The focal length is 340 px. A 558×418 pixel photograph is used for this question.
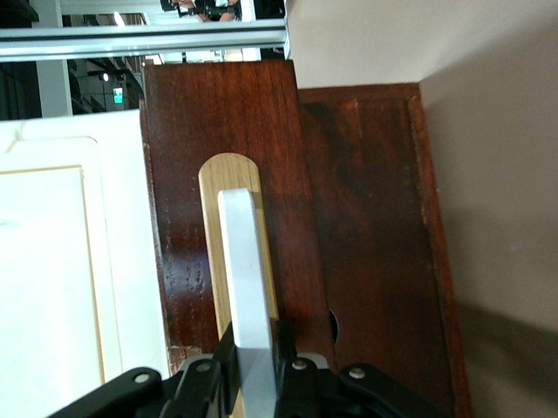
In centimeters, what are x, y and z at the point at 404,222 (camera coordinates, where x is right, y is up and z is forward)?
(8.9, -0.6, 24.5)

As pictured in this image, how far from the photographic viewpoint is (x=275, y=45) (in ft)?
2.35

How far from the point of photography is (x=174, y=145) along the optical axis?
18.1 centimetres

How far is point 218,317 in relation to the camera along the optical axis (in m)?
0.16

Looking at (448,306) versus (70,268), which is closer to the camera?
(70,268)

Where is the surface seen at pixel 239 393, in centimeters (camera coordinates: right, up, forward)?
(-1.7, -7.2, 13.5)

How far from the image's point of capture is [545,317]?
17.4 cm

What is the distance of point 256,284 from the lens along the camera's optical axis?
144 mm

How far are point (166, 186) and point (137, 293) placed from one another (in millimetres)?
85

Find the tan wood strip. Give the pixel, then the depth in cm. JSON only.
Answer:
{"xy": [228, 174], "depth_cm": 17.9}

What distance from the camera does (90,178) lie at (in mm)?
221

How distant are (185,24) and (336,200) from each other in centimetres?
59.9

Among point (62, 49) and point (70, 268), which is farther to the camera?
point (62, 49)

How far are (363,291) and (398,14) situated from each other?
8.66 inches

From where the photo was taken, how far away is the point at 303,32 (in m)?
0.55

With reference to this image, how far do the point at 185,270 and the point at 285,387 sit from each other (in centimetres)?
9.6

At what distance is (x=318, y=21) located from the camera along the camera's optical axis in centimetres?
47.1

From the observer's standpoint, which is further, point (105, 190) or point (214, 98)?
point (105, 190)

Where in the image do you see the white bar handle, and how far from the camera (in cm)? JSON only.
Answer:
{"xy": [248, 297], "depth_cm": 14.0}
